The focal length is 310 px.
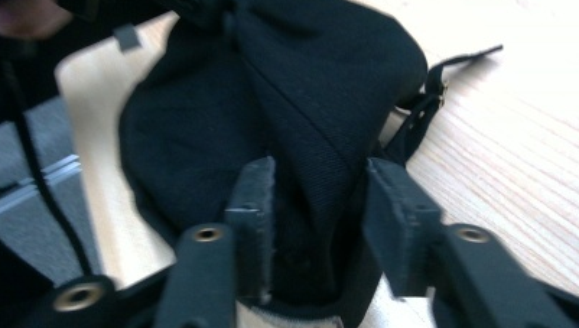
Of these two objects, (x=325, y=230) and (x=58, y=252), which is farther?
(x=58, y=252)

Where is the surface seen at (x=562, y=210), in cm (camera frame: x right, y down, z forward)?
(13.1, 2.2, 14.8)

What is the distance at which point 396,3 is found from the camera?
283 mm

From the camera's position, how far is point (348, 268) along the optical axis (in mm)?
105

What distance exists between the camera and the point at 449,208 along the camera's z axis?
0.16 metres

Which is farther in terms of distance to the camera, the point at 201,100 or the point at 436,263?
the point at 201,100

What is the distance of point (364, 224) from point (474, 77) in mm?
172

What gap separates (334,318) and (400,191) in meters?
0.05

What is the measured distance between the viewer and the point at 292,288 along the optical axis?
110 millimetres

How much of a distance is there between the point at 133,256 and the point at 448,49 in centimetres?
25.3

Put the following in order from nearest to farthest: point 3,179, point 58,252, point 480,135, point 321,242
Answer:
point 321,242
point 480,135
point 58,252
point 3,179

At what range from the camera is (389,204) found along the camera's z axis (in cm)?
7.9

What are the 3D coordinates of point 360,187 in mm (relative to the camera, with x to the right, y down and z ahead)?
(23, 7, 100)

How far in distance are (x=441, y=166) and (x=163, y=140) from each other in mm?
147

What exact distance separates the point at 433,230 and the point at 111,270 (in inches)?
6.51

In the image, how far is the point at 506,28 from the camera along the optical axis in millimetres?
237

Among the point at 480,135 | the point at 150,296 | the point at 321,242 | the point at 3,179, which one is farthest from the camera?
the point at 3,179

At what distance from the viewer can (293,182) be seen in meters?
0.10

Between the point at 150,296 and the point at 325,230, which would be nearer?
the point at 150,296

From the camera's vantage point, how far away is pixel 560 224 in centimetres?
14.4

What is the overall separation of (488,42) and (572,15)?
69 millimetres

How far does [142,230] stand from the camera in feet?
0.59

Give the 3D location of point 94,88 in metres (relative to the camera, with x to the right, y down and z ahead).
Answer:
(-0.171, -0.066, 0.275)
